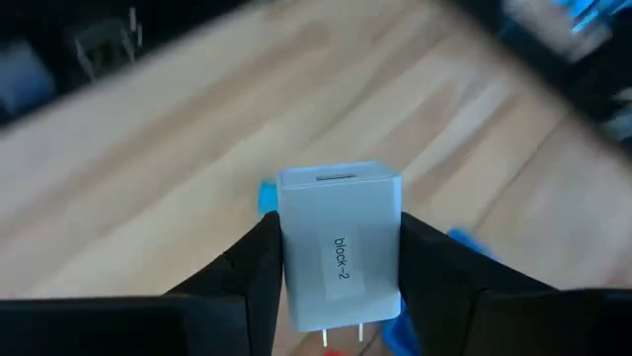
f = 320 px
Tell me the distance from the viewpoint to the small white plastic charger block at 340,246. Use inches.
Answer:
Estimated at 3.7 in.
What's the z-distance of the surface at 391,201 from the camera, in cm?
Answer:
Close to 9.2 cm.
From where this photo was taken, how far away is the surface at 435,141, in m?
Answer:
The depth is 0.378 m.
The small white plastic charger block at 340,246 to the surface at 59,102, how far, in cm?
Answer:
My estimate is 35.4 cm.
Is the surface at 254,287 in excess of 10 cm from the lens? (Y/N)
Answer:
N
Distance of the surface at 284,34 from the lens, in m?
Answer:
Maybe 0.399 m.
